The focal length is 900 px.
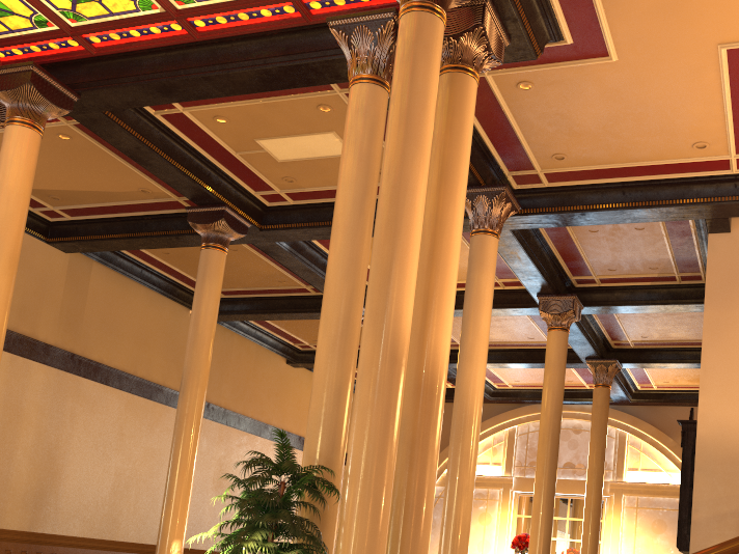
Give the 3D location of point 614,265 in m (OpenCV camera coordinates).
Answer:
(3.82, -0.20, 14.02)

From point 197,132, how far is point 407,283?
5810 millimetres

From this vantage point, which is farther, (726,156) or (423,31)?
(726,156)

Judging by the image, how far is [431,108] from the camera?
706 centimetres

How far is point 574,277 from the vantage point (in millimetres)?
14726

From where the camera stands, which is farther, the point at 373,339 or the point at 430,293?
the point at 430,293

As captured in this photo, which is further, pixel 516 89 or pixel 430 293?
pixel 516 89

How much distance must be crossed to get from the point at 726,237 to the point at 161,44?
23.4ft

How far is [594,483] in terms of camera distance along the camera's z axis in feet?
57.2

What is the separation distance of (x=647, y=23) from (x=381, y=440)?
4.68 metres

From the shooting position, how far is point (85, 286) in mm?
16021

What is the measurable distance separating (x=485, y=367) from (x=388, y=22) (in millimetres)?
4254

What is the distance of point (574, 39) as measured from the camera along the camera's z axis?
28.9 ft

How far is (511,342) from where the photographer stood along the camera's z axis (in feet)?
61.9

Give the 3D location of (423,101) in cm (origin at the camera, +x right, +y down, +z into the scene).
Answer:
(40, -128, 701)

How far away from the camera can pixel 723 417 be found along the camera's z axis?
1082 centimetres

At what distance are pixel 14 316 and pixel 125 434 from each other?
3.16m

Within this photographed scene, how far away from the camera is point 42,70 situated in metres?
10.00

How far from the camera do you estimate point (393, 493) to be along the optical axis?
688 cm

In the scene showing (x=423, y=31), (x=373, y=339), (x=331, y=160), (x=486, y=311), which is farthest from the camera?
(x=331, y=160)

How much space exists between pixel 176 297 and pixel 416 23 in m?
11.4

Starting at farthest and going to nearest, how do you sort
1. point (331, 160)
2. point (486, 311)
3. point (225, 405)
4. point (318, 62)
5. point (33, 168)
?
point (225, 405), point (331, 160), point (486, 311), point (33, 168), point (318, 62)

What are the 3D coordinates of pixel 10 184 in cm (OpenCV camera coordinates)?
(-360, -88, 978)
